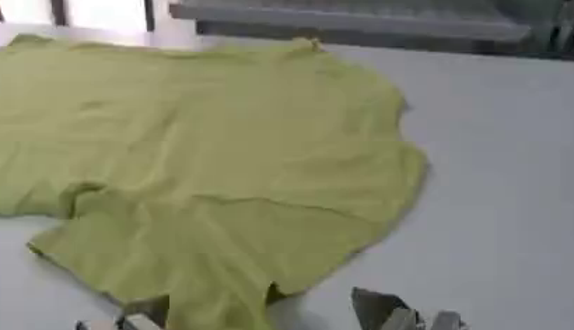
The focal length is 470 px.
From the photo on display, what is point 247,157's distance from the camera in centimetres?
37.6

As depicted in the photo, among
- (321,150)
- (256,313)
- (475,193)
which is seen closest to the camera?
(256,313)

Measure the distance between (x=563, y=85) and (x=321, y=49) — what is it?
304 millimetres

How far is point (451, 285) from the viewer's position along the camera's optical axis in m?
0.264

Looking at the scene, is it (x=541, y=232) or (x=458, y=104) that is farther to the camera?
(x=458, y=104)

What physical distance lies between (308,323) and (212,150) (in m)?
0.194

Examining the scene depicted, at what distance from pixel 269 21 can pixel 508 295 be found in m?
1.079

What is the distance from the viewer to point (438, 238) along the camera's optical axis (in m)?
0.303

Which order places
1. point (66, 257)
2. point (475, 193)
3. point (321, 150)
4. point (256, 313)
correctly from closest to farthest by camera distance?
1. point (256, 313)
2. point (66, 257)
3. point (475, 193)
4. point (321, 150)

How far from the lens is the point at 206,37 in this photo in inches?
28.41

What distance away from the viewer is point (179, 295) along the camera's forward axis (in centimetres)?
23.8

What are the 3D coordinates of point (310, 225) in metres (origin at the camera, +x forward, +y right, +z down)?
(0.299, 0.014, 0.039)

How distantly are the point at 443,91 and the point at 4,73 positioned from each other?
0.509m

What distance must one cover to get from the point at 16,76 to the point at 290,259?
0.438 meters

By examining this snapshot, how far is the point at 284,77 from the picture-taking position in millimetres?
560

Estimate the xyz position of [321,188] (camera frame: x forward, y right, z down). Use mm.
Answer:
(342, 24, 17)

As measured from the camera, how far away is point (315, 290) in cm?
25.2

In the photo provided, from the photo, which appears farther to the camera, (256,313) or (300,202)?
(300,202)

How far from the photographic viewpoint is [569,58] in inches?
43.34

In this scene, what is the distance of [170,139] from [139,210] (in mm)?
119

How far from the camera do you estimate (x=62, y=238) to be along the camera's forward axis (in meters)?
0.269

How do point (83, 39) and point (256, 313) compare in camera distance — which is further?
point (83, 39)

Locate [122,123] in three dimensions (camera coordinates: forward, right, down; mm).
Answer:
(420, -151, -38)
